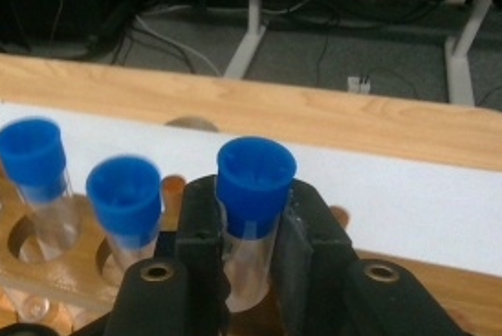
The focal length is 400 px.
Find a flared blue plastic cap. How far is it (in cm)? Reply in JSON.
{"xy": [125, 179], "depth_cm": 8.3}
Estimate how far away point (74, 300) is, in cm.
11.4
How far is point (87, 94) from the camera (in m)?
0.361
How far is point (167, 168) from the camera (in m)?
0.263
